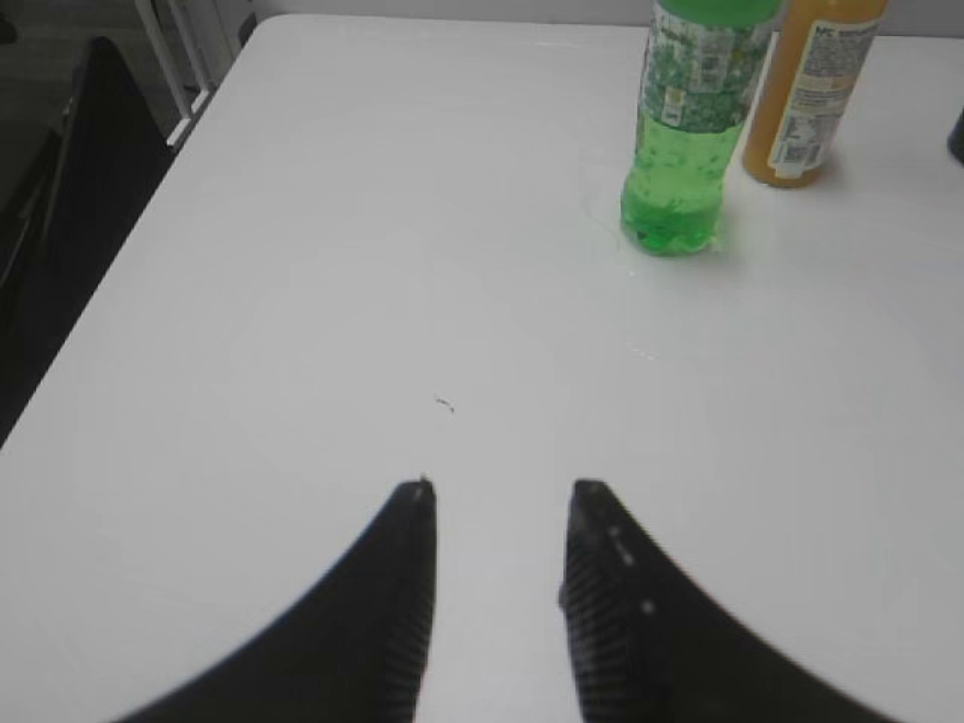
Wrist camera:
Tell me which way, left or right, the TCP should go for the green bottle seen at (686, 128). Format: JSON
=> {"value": "right"}
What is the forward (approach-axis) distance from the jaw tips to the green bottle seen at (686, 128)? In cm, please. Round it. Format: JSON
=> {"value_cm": 30}
